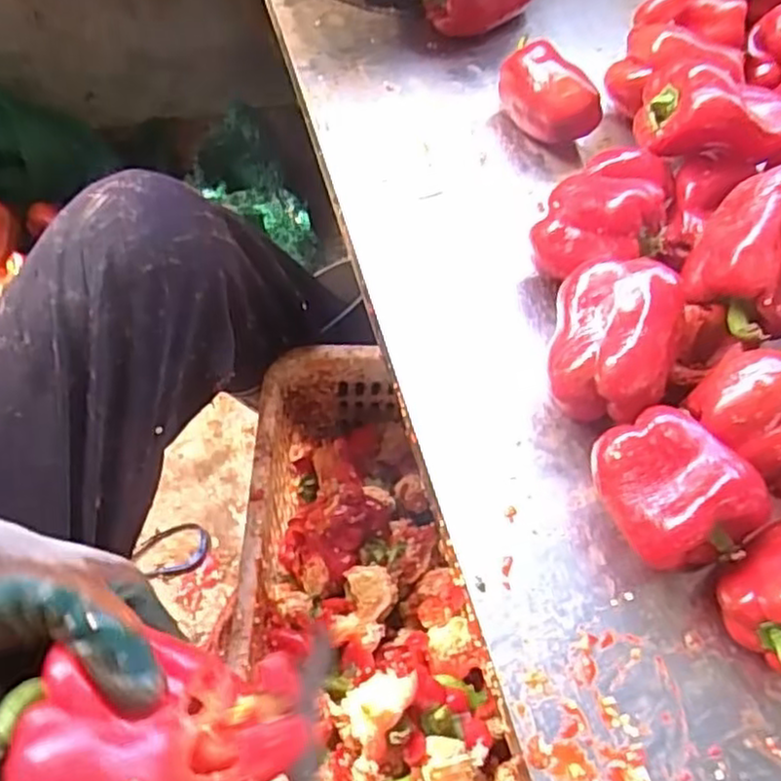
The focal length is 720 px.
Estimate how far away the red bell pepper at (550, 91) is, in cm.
65.4
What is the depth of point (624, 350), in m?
0.466
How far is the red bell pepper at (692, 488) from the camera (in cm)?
46.2
